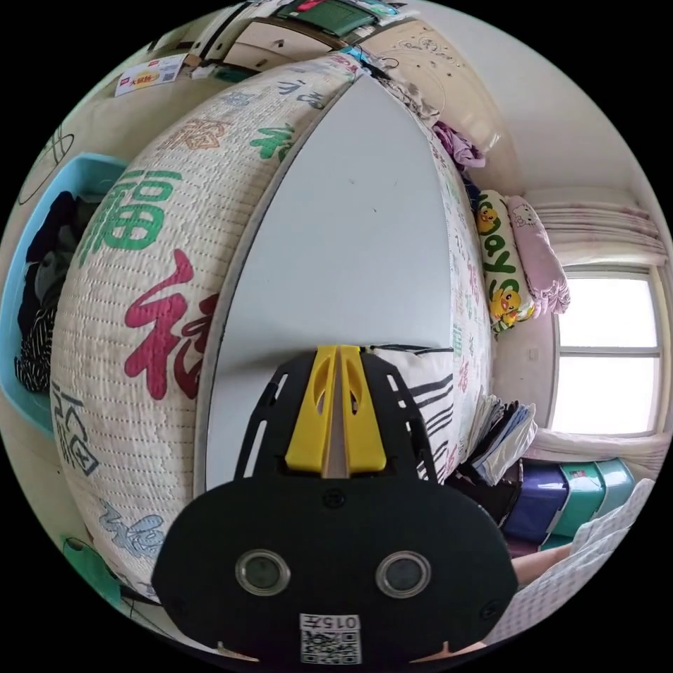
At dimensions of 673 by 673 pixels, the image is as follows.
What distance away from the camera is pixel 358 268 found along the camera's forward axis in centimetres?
20.6

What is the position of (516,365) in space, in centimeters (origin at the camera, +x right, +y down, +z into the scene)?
(133.9, 20.0, 110.0)

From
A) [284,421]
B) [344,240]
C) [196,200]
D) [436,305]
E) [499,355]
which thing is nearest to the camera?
[284,421]

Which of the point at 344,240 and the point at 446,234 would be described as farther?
the point at 446,234

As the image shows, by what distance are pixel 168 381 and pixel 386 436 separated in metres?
0.138

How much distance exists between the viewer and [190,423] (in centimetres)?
10.9

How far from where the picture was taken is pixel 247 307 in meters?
0.132

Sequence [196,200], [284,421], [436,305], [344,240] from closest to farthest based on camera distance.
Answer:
[284,421] → [196,200] → [344,240] → [436,305]

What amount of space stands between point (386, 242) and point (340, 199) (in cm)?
8.4

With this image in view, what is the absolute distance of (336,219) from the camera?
18.9cm

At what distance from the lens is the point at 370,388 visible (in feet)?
0.296

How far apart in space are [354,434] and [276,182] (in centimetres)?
21.6

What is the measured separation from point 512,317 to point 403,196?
1.089 meters

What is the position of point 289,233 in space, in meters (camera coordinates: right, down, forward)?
(-0.040, -0.089, 0.156)

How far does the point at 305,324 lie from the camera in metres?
0.165

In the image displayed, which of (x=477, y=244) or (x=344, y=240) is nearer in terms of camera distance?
(x=344, y=240)

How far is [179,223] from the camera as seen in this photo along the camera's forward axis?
106mm

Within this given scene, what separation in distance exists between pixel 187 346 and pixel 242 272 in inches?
2.57

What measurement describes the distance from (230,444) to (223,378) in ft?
0.165

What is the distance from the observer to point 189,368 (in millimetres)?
114

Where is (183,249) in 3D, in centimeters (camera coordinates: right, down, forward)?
(-11.1, -6.4, 11.0)

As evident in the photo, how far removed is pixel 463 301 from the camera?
51.9 centimetres

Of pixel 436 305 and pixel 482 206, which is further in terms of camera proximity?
pixel 482 206
